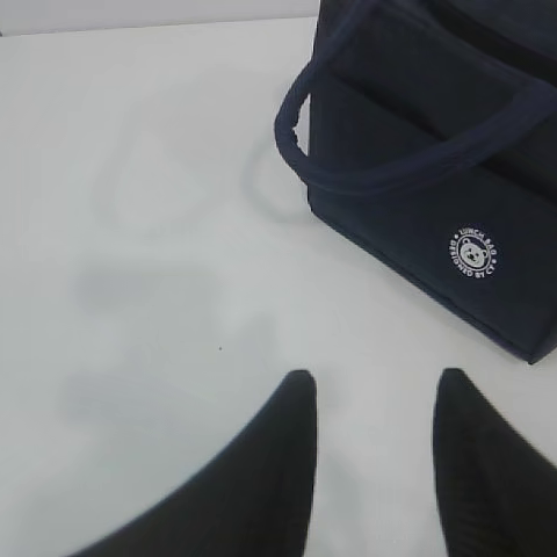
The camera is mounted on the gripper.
Q: In gripper-forward terms, how far away is the bag @ [492, 174] from the tips? Round it. Don't use digits.
A: nine inches
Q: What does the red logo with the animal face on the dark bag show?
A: The logo isn't red; it is white and shows a bear's face.
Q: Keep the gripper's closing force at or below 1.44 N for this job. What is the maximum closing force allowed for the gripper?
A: The maximum closing force is 1.44 N.
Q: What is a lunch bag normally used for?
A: It is used for carrying food and drinks to eat later.
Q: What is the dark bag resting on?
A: on a white table
